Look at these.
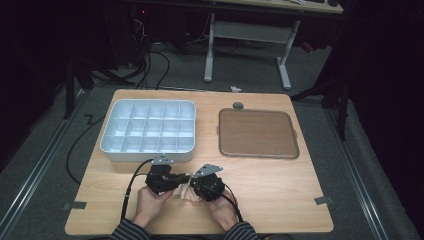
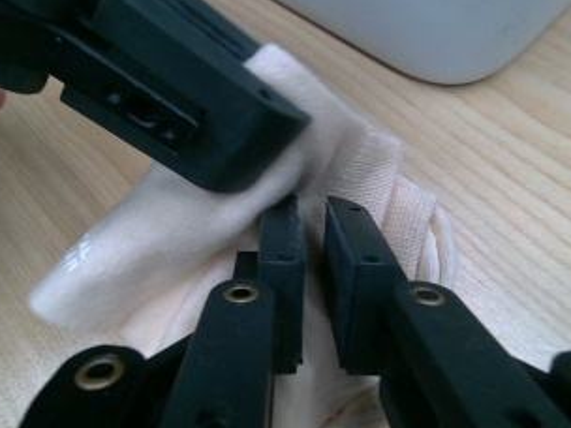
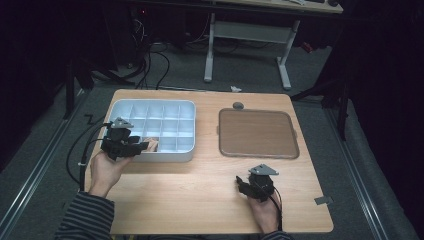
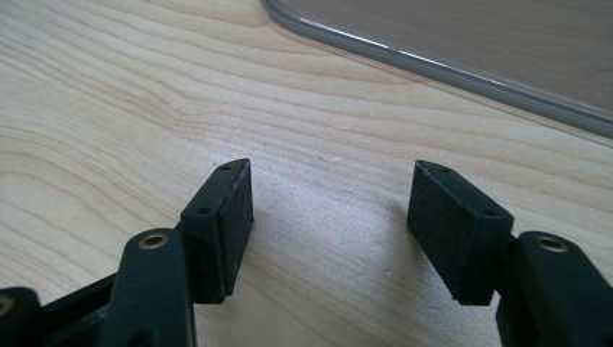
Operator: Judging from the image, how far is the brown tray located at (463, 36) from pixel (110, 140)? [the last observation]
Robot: Around 16.5 centimetres
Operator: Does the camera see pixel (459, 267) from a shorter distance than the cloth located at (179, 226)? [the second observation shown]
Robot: No
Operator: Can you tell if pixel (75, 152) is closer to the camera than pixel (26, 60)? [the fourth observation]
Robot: Yes
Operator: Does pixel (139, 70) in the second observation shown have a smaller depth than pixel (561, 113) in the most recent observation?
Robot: Yes
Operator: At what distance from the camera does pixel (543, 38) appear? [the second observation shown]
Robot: Around 16.7 centimetres
